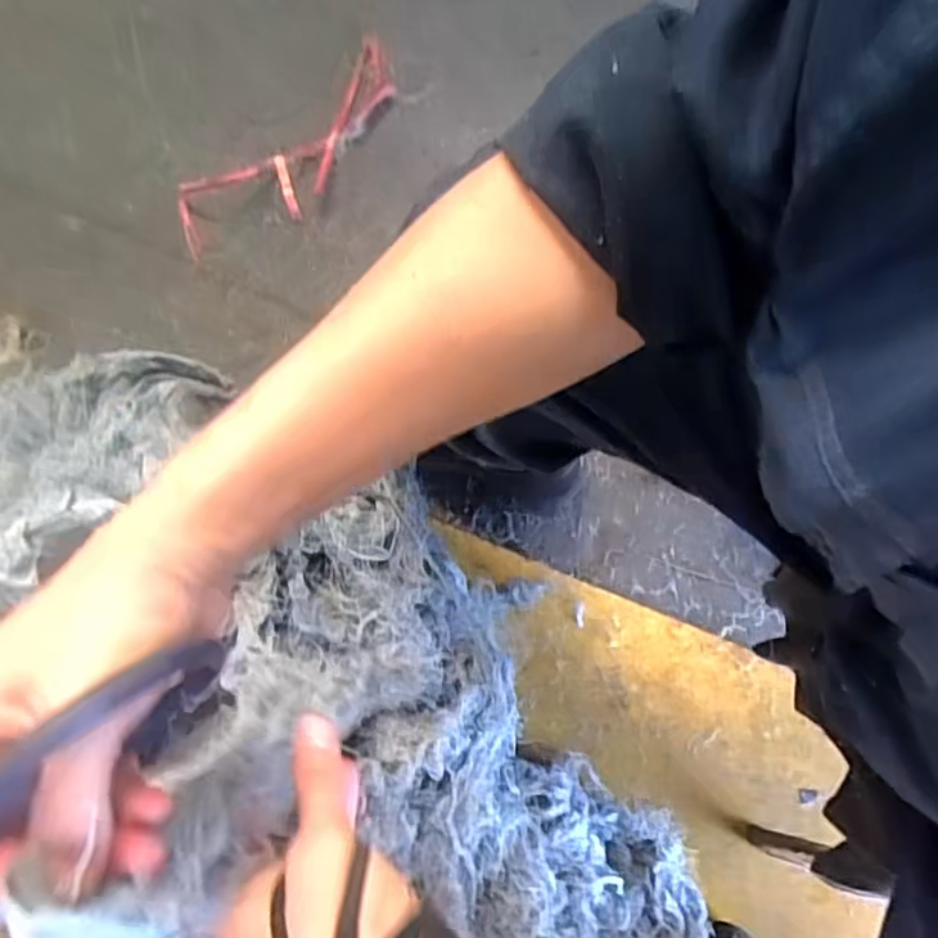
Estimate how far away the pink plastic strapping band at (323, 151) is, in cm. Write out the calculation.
Endpoints: (186, 245), (394, 80)
True size ≈ 30.5 cm
Apparent size = √((394 − 186)² + (245 − 80)²) = 265 px
Focal length ≈ 760 px
Distance from the camera = focal length × true size ÷ apparent size = 760 × 30.5 ÷ 265 = 87.5 cm
